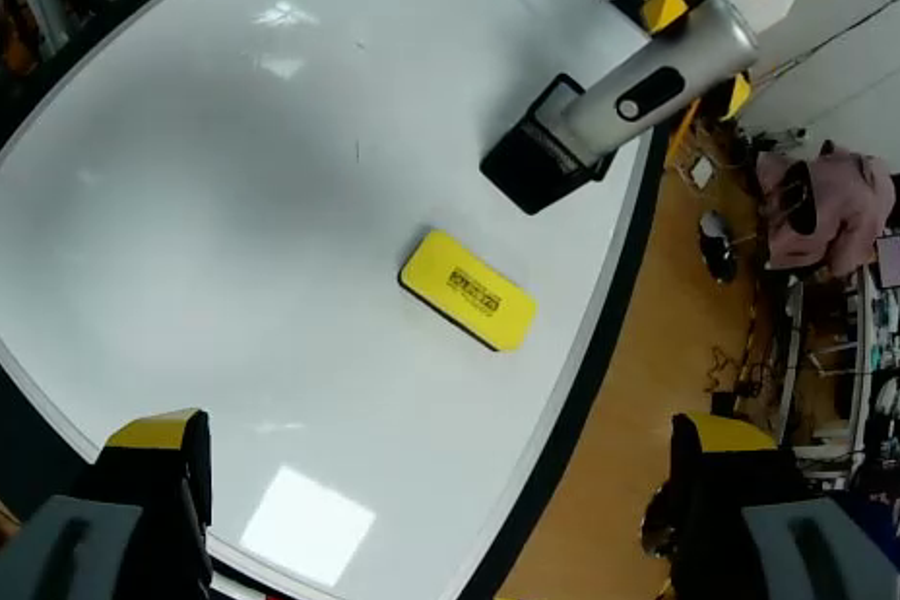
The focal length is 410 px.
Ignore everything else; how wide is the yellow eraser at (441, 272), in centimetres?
Close to 5.1 centimeters.
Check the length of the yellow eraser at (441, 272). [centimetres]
Roughly 10.9 centimeters at its longest.
